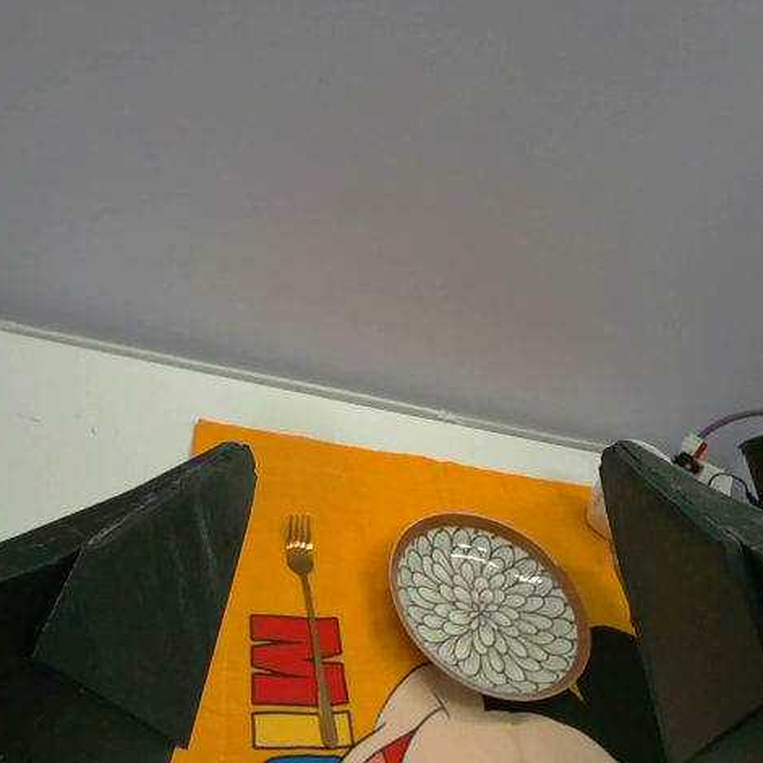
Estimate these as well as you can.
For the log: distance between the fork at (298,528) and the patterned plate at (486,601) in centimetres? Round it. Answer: 20 centimetres
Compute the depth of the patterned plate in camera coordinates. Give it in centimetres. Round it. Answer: 62 centimetres
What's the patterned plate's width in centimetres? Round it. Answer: 20 centimetres
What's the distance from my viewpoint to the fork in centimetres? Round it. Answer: 60 centimetres
